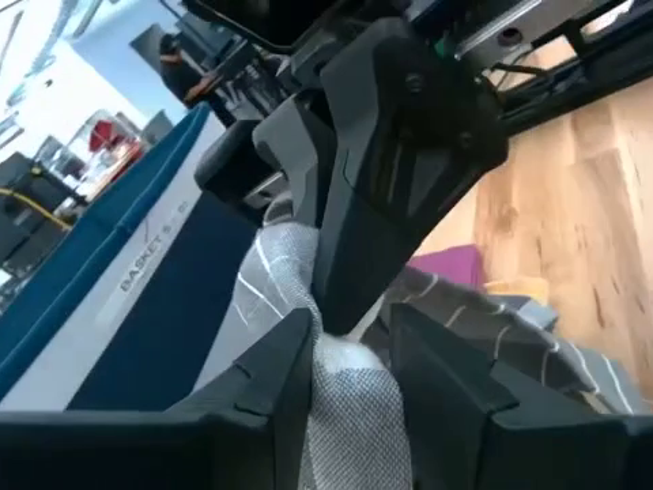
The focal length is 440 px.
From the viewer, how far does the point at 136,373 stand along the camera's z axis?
0.251 metres

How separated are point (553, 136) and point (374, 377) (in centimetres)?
45.8

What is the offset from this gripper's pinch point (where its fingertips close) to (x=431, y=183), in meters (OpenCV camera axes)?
(0.025, -0.039, 0.029)

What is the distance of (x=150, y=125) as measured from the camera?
350.7 centimetres

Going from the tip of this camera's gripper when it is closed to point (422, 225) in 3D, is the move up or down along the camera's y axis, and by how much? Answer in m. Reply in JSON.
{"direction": "up", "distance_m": 0.026}

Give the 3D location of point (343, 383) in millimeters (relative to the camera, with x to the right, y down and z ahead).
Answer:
(4, 30, 95)

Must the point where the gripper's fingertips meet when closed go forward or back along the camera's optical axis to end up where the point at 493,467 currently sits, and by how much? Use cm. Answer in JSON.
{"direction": "back", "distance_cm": 5.0}

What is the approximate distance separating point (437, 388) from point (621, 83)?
19.15 inches

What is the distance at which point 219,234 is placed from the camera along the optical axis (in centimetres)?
34.4

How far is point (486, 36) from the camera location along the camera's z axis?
0.416ft

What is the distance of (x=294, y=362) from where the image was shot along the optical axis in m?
0.074

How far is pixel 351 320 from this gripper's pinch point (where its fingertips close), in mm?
9

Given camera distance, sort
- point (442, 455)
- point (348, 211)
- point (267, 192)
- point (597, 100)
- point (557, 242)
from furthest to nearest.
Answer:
point (597, 100) → point (557, 242) → point (267, 192) → point (348, 211) → point (442, 455)

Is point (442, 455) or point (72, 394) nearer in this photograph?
point (442, 455)

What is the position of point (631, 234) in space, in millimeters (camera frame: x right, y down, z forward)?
(229, -8, 332)

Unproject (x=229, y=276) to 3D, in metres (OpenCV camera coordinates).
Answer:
(-0.075, 0.025, 0.339)

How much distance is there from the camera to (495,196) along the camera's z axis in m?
0.468

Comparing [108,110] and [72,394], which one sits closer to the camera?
[72,394]

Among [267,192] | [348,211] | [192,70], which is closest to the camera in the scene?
[348,211]

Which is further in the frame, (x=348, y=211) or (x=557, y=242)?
(x=557, y=242)

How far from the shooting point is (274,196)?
8.26 inches

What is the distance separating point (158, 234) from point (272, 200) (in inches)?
4.49

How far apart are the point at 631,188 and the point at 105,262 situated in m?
0.394

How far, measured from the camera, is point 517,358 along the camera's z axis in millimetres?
212

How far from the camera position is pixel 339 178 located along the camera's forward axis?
12.8cm

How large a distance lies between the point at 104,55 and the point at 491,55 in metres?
4.791

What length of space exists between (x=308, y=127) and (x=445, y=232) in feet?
1.190
